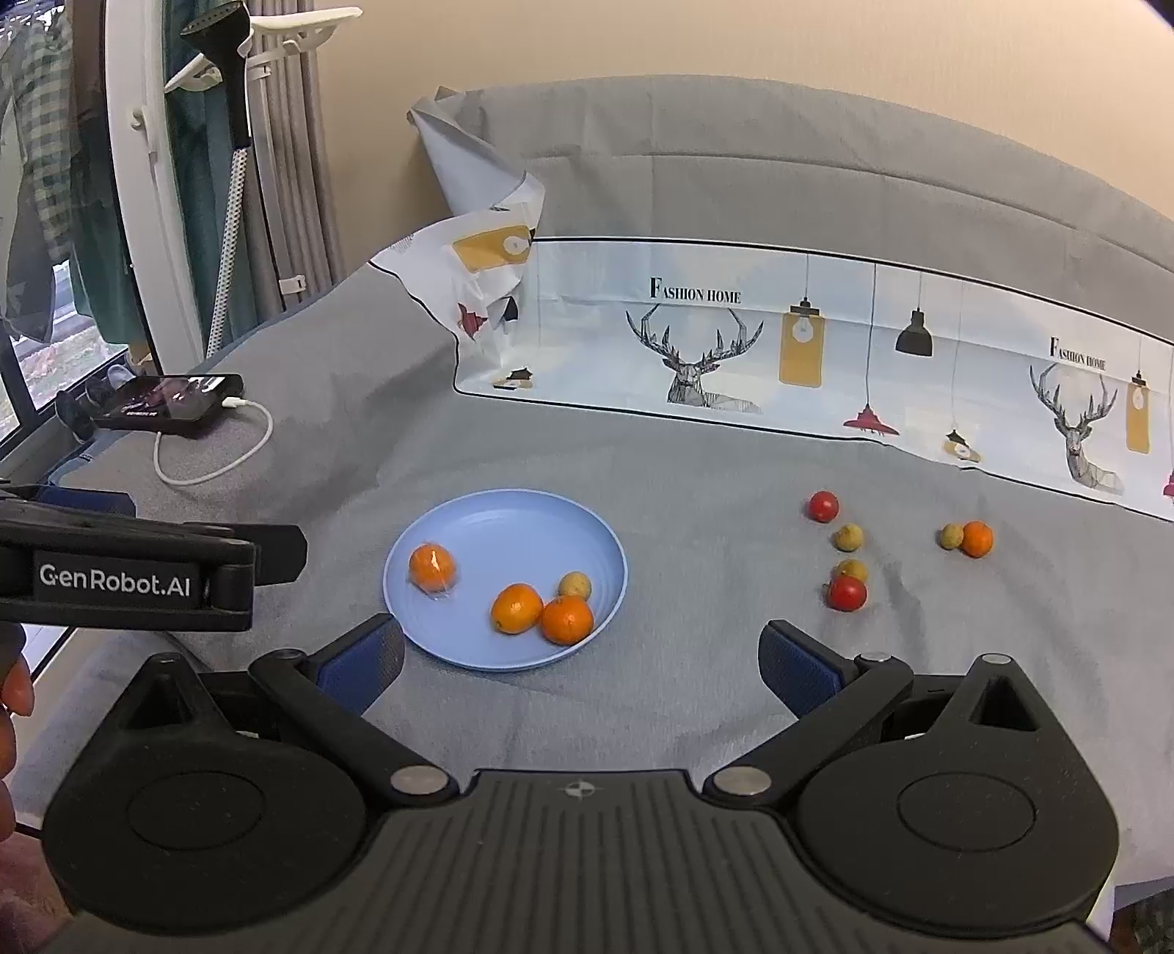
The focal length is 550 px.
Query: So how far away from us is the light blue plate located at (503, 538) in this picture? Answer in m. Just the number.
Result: 0.490
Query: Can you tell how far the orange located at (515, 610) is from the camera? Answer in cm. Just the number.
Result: 39.7
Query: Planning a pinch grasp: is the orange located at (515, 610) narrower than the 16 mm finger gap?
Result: No
